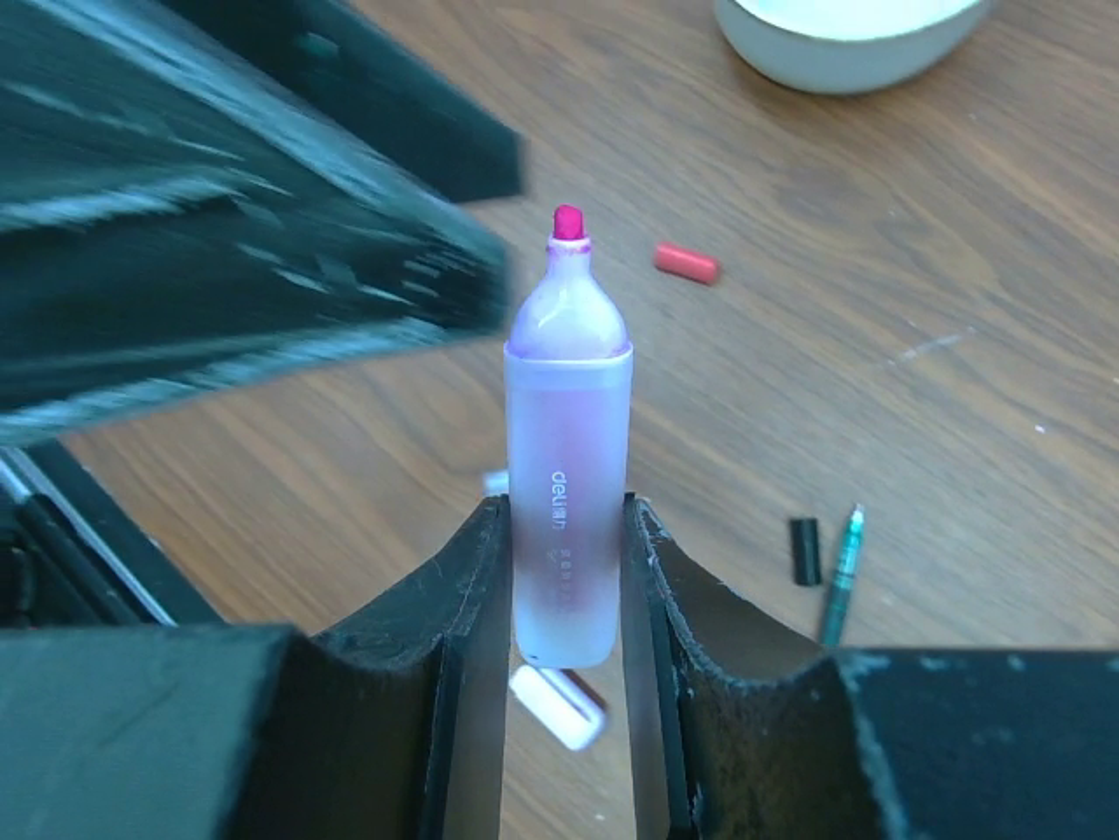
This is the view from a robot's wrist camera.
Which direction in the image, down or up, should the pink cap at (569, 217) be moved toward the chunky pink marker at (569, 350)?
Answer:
down
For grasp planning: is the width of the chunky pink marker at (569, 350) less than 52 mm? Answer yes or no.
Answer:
yes
